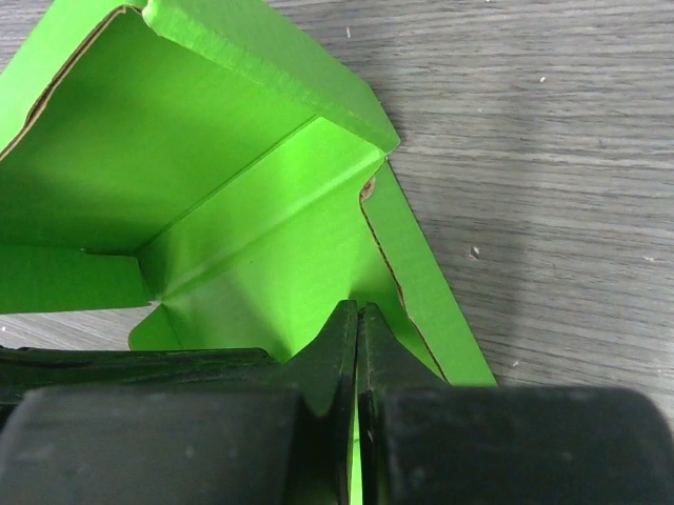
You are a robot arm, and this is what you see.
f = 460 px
| the spot at (270,274) z-depth | 16.3 centimeters. |
| real distance the spot at (609,307) to the spot at (612,98) | 5.2 centimeters. |
| dist the spot at (597,82) to the spot at (281,218) | 10.1 centimeters. |
